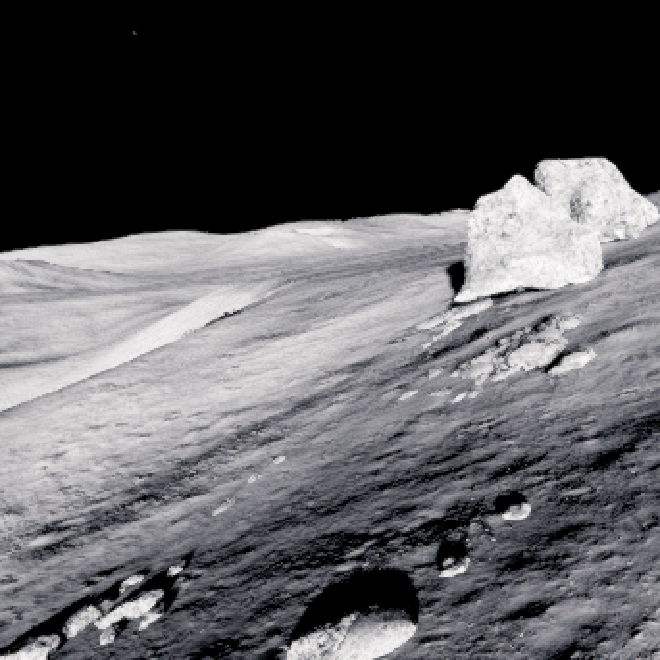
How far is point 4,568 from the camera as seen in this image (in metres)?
23.3

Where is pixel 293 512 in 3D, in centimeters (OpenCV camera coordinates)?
(-86, 455, 1650)

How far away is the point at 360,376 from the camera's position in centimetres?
2870

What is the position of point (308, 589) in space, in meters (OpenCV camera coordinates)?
(-0.33, 4.68, 12.04)

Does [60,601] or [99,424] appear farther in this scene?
[99,424]

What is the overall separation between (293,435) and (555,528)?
15142 millimetres

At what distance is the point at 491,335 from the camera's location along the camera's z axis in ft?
82.8

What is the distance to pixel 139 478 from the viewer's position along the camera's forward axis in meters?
28.2

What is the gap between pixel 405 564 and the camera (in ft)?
37.2

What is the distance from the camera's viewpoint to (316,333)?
138 feet

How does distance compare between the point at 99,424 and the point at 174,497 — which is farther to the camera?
the point at 99,424

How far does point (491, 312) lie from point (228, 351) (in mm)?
22526

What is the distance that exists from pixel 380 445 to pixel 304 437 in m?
5.52

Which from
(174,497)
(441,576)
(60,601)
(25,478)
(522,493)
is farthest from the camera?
(25,478)

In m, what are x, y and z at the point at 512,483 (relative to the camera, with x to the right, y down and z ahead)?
(3.68, 3.01, 12.51)

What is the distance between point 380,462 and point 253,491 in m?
4.89

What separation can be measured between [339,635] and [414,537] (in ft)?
10.2

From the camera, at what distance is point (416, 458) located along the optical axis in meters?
16.2

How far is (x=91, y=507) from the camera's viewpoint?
88.4 ft

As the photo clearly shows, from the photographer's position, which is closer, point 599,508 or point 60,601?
point 599,508

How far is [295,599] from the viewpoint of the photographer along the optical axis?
11.9m

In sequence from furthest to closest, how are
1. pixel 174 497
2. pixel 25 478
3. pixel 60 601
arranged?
pixel 25 478 → pixel 174 497 → pixel 60 601

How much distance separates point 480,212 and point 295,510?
20.6 m
